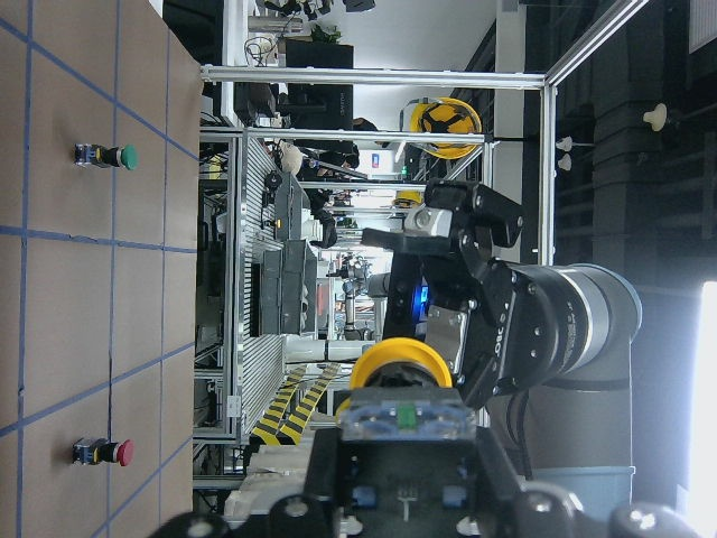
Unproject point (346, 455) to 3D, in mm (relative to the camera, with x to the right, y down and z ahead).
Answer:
(-5, 48, 134)

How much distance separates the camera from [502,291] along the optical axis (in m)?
0.270

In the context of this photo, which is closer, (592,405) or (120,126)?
(592,405)

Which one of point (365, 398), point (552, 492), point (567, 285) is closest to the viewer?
point (552, 492)

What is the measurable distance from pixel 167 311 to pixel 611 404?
3.009 ft

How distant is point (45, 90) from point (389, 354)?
2.323 ft

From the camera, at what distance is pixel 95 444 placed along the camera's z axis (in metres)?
0.769

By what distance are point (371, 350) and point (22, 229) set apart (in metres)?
0.621

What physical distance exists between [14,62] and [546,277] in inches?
26.21

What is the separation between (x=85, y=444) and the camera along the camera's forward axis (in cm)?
75.8

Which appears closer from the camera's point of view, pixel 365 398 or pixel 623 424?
pixel 365 398

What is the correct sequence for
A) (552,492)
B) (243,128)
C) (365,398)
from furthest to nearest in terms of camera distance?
(243,128), (365,398), (552,492)

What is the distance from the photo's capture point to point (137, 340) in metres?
0.959

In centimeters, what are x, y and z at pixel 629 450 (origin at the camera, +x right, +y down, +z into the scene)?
(20.0, 13.9, 40.0)

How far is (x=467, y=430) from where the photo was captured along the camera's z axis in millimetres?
134

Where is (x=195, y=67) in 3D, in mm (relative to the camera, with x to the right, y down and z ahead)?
(-414, -483, 1261)

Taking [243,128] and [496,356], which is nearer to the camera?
[496,356]

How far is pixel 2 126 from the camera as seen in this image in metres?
0.604

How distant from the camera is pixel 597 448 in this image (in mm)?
396

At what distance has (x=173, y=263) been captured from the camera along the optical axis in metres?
1.117

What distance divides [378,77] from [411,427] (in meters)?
1.333

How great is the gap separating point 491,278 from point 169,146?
3.249 ft

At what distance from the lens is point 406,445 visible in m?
0.132
